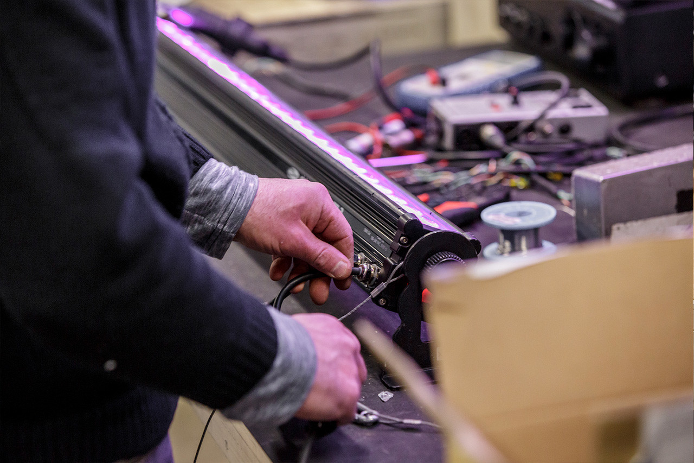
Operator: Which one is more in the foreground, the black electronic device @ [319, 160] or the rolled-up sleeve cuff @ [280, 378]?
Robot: Of the rolled-up sleeve cuff @ [280, 378] and the black electronic device @ [319, 160], the one nearer the lens is the rolled-up sleeve cuff.
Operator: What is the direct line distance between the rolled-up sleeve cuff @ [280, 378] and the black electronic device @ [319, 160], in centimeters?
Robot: The Euclidean distance from the rolled-up sleeve cuff @ [280, 378] to the black electronic device @ [319, 160] measures 48.5 cm.
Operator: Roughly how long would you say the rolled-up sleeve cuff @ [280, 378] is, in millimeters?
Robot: Based on the photo, the length of the rolled-up sleeve cuff @ [280, 378] is estimated at 106 mm.
